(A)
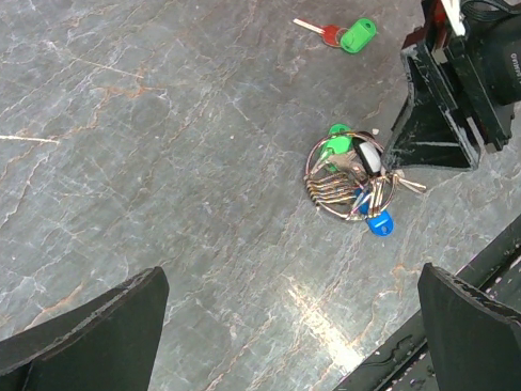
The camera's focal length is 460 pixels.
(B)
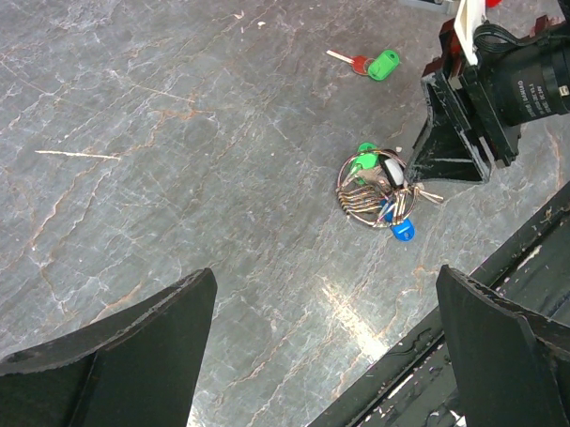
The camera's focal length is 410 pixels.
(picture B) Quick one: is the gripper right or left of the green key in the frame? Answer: Left.
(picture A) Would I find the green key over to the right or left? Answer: Right.
